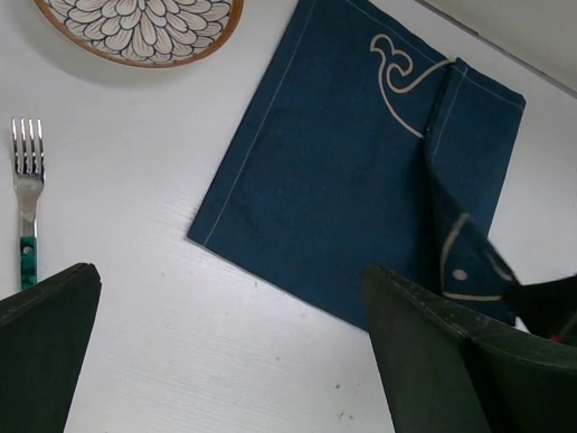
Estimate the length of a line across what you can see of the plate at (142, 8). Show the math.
Physical size ≈ 18.7 cm
Edges: (39, 8), (242, 8)
Size in pixels = 242 − 39 = 203 px
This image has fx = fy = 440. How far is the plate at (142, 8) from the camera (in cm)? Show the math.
Depth = focal length × physical size ÷ size in pixels = 440 × 18.7 ÷ 203 = 40.5 cm
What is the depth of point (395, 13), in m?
0.547
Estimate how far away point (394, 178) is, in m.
0.498
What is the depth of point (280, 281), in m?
0.430
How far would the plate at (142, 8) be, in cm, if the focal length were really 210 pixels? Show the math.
Depth = focal length × physical size ÷ size in pixels = 210 × 18.7 ÷ 203 = 19.3 cm
